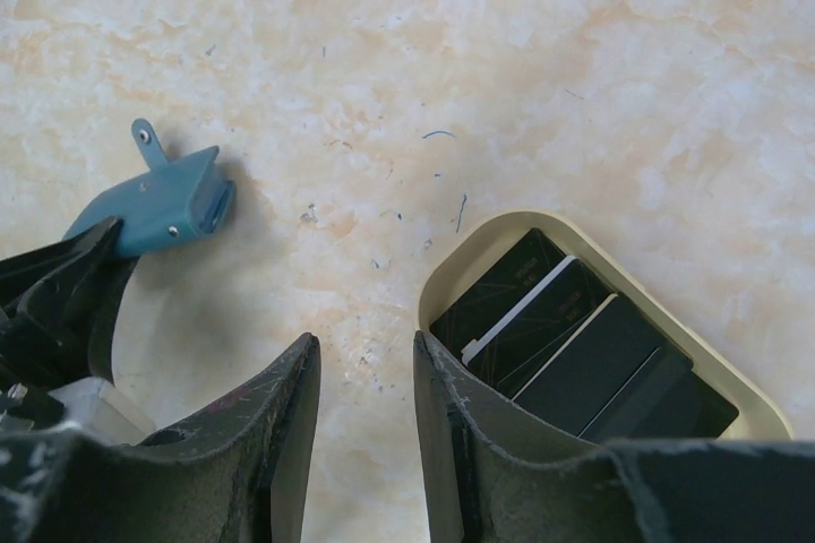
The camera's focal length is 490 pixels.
How far ahead, along the approach direction, is the black VIP card at (533, 255) from the gripper fingers? Use a full sentence.
Ignoring sideways offset, the black VIP card at (533, 255) is ahead of the fingertips along the tool axis by 10.7 centimeters.
You're trying to reach the tan tray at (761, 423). Move left or right? Use a full sentence.
Aligning the TCP with the tan tray requires a shift to the right.
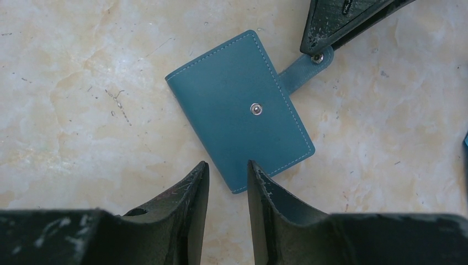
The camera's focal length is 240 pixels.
How far ahead, along the approach direction, is the teal card holder at (231, 92) from the gripper fingers? Use a full sentence.
Ignoring sideways offset, the teal card holder at (231, 92) is ahead of the fingertips along the tool axis by 5.3 centimeters.
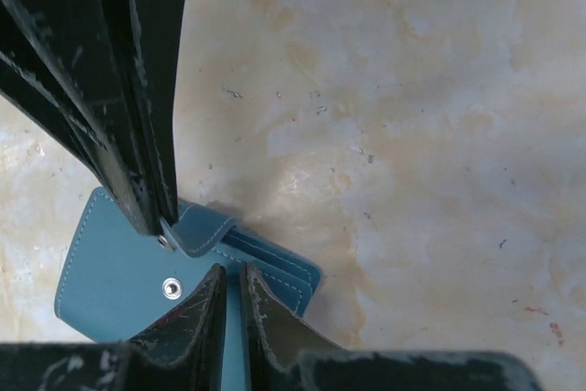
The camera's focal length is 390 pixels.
How far ahead, along the approach direction, is the teal card holder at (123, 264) from the gripper fingers? Use a full sentence.
Ignoring sideways offset, the teal card holder is ahead of the fingertips along the tool axis by 1.0 centimeters.
